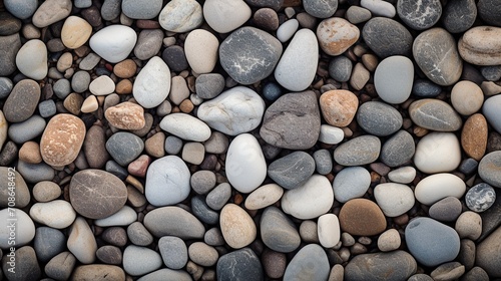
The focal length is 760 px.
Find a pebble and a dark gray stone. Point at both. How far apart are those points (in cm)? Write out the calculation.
Pebble: pixel (233, 110), depth ~ 57.5 cm
Dark gray stone: pixel (249, 54), depth ~ 57.6 cm
Offset across the image ~ 4.4 cm
Depth offset = 57.6 - 57.5 = 0.1 cm
Straight-line distance = sqrt(offset across the image**2 + depth offset**2) = sqrt(4.4**2 + 0.1**2) = 4.4 cm
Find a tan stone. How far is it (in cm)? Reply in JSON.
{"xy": [62, 139], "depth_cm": 57.2}
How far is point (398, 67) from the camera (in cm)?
57.5
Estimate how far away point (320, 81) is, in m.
0.592
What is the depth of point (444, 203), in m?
0.573
